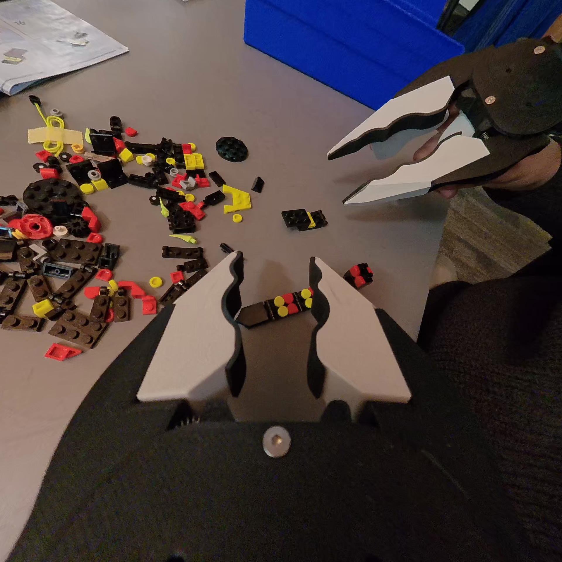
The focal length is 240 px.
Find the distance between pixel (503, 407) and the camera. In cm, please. 14.3 cm.
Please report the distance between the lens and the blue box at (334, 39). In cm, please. 30.8 cm.
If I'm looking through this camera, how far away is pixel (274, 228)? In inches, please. 8.6 in.
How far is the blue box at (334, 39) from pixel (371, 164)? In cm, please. 17.0 cm.
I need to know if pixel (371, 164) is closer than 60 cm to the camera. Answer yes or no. Yes.
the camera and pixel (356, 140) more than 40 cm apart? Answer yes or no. No.
